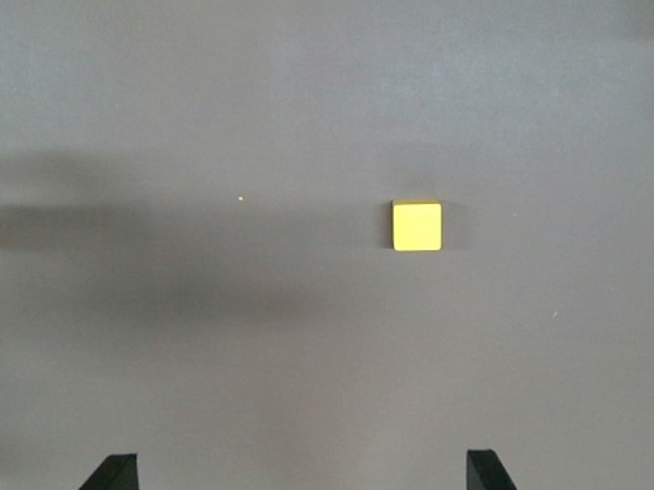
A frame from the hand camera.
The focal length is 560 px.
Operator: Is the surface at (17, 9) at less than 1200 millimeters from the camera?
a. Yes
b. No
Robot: a.
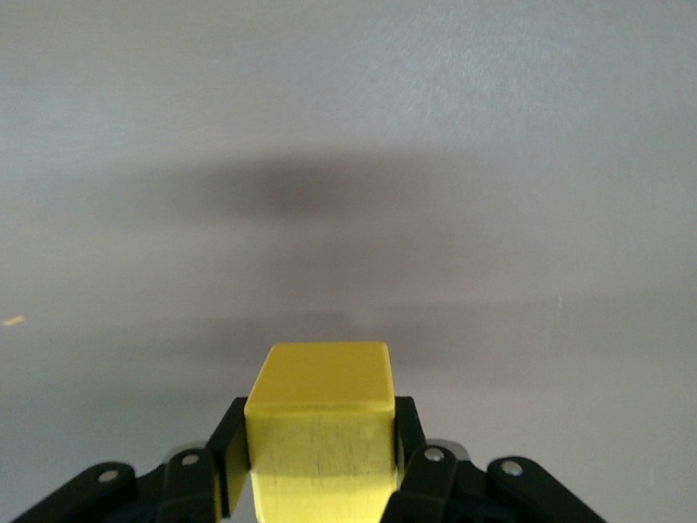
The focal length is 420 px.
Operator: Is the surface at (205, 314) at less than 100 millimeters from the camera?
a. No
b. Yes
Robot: a.
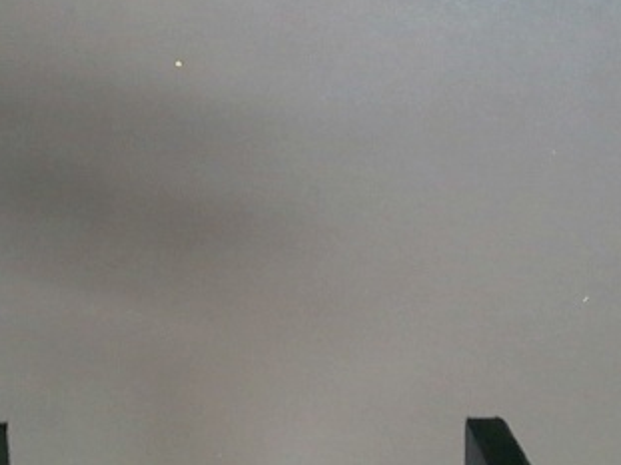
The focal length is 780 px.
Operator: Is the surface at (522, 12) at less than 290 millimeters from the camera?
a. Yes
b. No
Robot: b.
